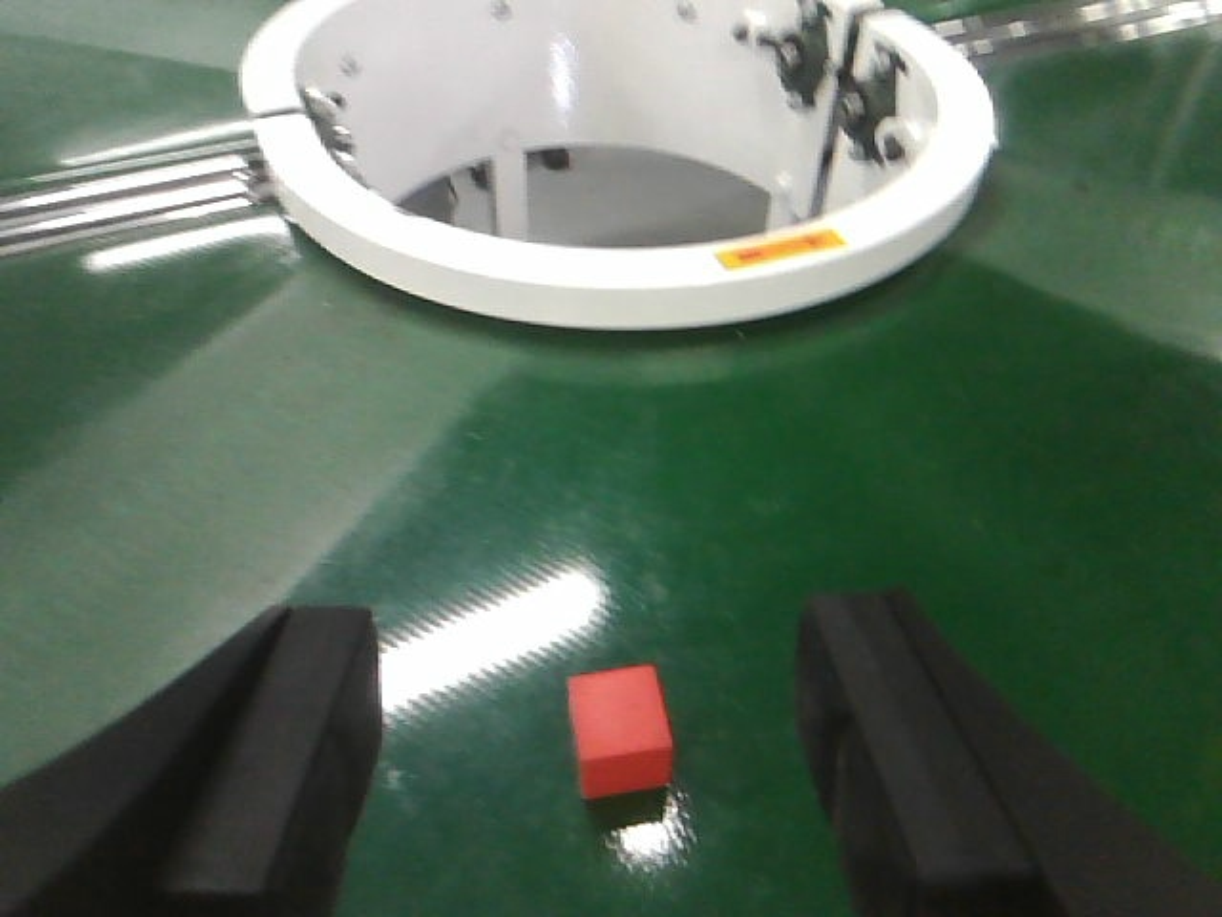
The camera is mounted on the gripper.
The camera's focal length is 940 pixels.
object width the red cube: 36 mm
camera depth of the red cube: 367 mm
